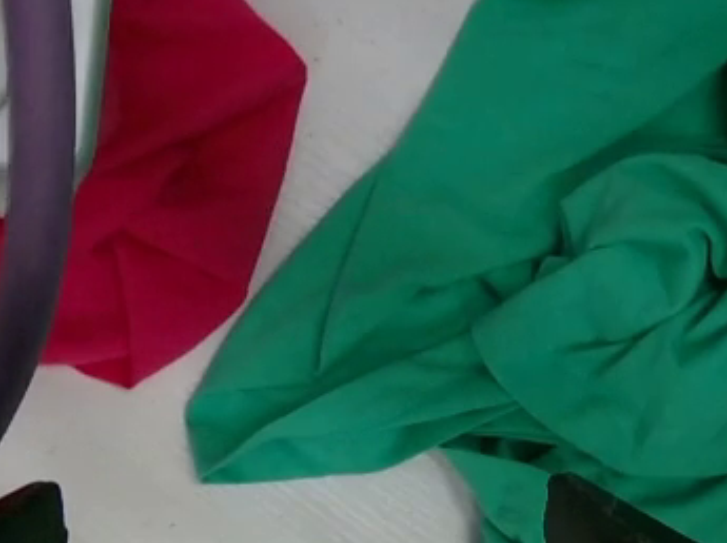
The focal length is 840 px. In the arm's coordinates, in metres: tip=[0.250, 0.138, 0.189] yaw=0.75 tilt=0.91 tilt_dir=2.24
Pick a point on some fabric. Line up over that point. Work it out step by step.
Fabric: pixel (669, 255)
Spot straight below the gripper: (277, 457)
Error right in the image: about 0.129 m
Error up in the image: about 0.067 m
Image right, in the arm's axes = (cos(yaw), sin(yaw)) = (cos(0.75), sin(0.75)) = (0.732, 0.682)
Image up, in the arm's axes = (-sin(yaw), cos(yaw)) = (-0.682, 0.732)
Move = error right * image right + error up * image up = 0.129 * (0.732, 0.682) + 0.067 * (-0.682, 0.732) = (0.049, 0.137) m
New position = tip + move = (0.250, 0.138) + (0.049, 0.137) = (0.299, 0.275) m
Length of the move = sqrt(0.049^2 + 0.137^2) = 0.145 m
Lined up already (within 0.02 m)? 0.145 >= 0.02, so no
